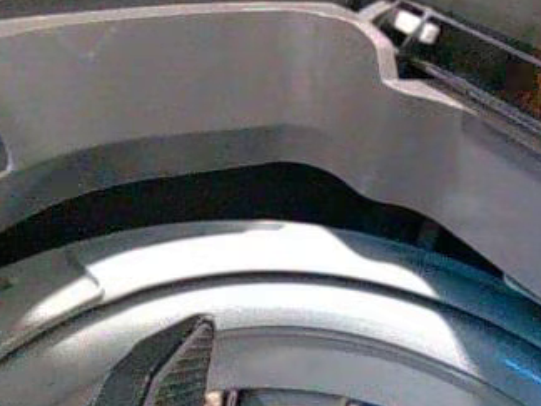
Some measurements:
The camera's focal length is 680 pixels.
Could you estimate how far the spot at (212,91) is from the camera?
around 356 millimetres
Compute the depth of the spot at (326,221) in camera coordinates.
around 417 millimetres
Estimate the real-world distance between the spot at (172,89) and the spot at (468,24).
around 155 millimetres
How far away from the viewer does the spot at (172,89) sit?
around 345 millimetres
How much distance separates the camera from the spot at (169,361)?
around 94 millimetres
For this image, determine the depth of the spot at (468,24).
around 350 millimetres
